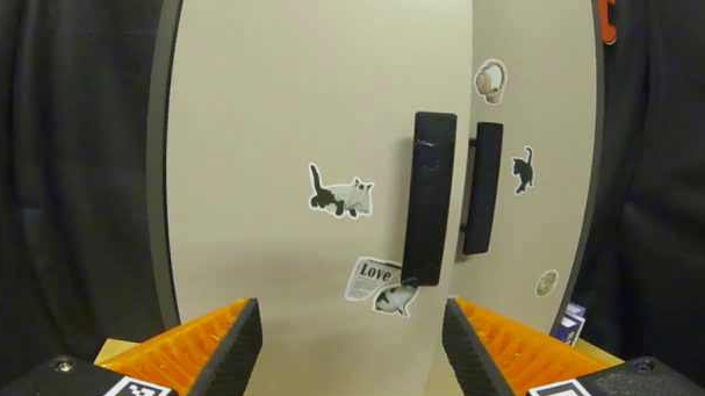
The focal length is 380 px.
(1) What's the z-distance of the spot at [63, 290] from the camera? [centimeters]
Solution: ~54.7 cm
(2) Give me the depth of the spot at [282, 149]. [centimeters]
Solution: ~26.9 cm
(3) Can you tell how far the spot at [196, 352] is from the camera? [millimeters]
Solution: ~106 mm
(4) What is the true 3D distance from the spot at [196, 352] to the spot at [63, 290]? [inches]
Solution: ~27.5 in
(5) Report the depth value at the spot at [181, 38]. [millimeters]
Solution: ~241 mm
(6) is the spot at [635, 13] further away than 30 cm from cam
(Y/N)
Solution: Y
